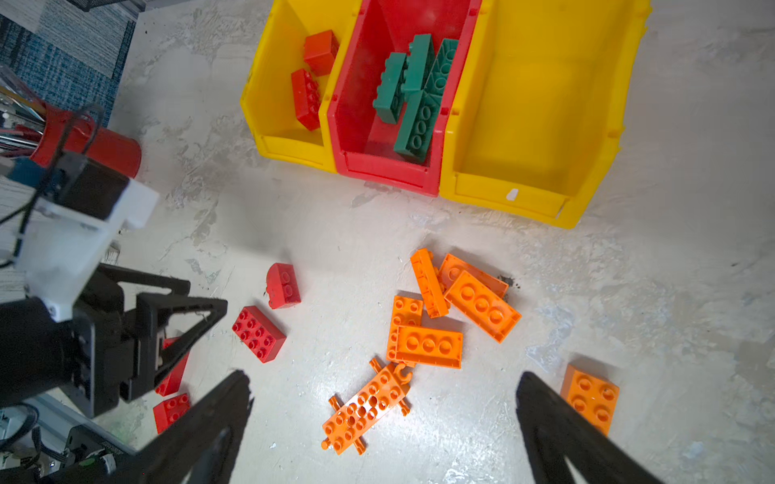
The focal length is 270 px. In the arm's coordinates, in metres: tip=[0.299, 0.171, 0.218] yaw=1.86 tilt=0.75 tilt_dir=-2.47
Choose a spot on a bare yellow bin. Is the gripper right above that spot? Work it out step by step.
Bare yellow bin: pixel (534, 126)
Going straight down, the gripper lands at: (443, 334)
Gap right in the picture ≈ 0.102 m
Gap up in the picture ≈ 0.193 m
Picture right, in the arm's axes = (cos(yaw), sin(yaw)) = (cos(1.86), sin(1.86)) = (-0.285, 0.958)
Picture up, in the arm's axes = (-sin(yaw), cos(yaw)) = (-0.958, -0.285)
Move = gap right × picture right + gap up × picture up = 0.102 × (-0.285, 0.958) + 0.193 × (-0.958, -0.285) = (-0.214, 0.043) m
New position = tip + move = (0.299, 0.171) + (-0.214, 0.043) = (0.085, 0.214) m
Distance to move = √((-0.214)² + 0.043²) = 0.218 m
Lined up (within 0.02 m)? 0.218 ≥ 0.02, so no
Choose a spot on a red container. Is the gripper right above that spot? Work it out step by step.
Red container: pixel (388, 24)
Going straight down, the gripper lands at: (443, 334)
Gap right in the picture ≈ -0.038 m
Gap up in the picture ≈ 0.317 m
Picture right, in the arm's axes = (cos(yaw), sin(yaw)) = (cos(1.86), sin(1.86)) = (-0.285, 0.958)
Picture up, in the arm's axes = (-sin(yaw), cos(yaw)) = (-0.958, -0.285)
Move = gap right × picture right + gap up × picture up = -0.038 × (-0.285, 0.958) + 0.317 × (-0.958, -0.285) = (-0.293, -0.127) m
New position = tip + move = (0.299, 0.171) + (-0.293, -0.127) = (0.006, 0.044) m
Distance to move = √((-0.293)² + (-0.127)²) = 0.319 m
Lined up (within 0.02 m)? 0.319 ≥ 0.02, so no
